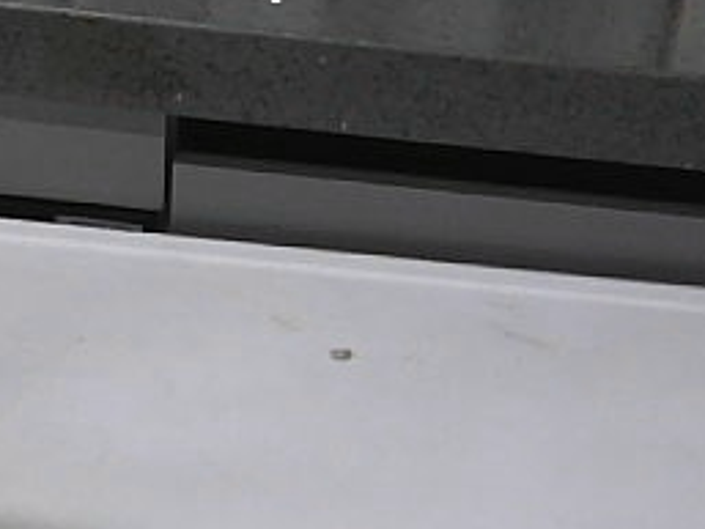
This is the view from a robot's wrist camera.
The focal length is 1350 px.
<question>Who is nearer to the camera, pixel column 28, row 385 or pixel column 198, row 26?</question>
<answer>pixel column 28, row 385</answer>
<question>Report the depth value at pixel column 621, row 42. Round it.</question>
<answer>approximately 23in</answer>
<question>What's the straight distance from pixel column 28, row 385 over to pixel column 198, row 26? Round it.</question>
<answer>approximately 7in</answer>
